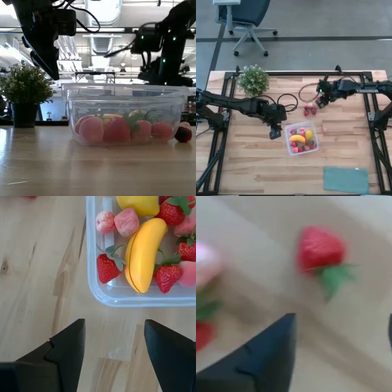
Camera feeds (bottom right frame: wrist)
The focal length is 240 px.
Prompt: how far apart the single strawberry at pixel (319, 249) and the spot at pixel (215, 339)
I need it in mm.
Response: About 95 millimetres.

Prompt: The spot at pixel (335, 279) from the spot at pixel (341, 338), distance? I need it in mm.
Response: Close to 44 millimetres.

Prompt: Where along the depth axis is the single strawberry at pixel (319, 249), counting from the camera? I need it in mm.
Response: Roughly 151 millimetres.

